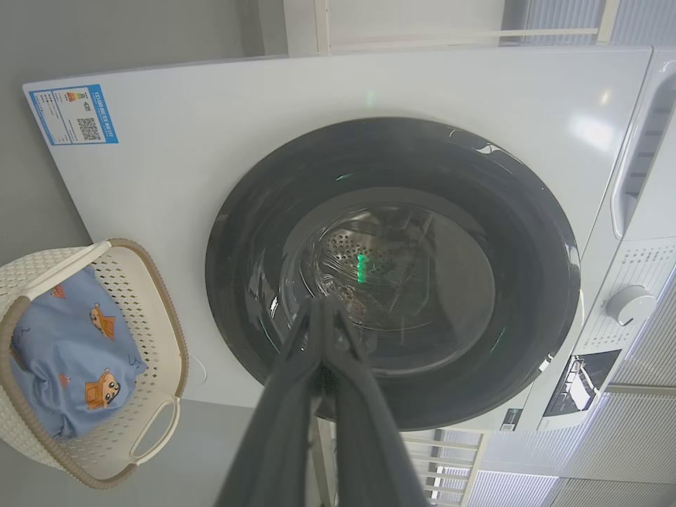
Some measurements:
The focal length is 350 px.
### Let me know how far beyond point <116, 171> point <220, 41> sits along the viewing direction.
Around 17.5 inches

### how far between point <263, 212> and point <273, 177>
Around 1.9 inches

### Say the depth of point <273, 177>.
Around 14.7 inches

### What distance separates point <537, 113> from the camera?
Around 13.5 inches

